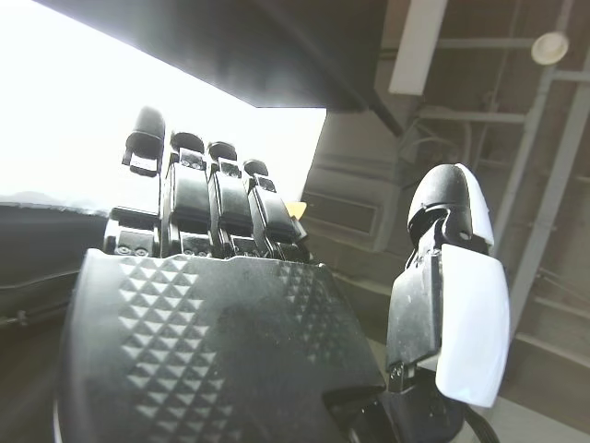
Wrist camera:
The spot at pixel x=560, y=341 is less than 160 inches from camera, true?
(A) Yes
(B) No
A
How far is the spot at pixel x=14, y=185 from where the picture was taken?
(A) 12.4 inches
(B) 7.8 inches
A
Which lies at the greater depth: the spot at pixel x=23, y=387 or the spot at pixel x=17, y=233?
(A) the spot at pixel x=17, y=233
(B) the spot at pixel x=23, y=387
B
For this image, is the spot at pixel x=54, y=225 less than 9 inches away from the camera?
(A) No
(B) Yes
A
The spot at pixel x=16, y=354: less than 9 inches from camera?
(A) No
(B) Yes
A
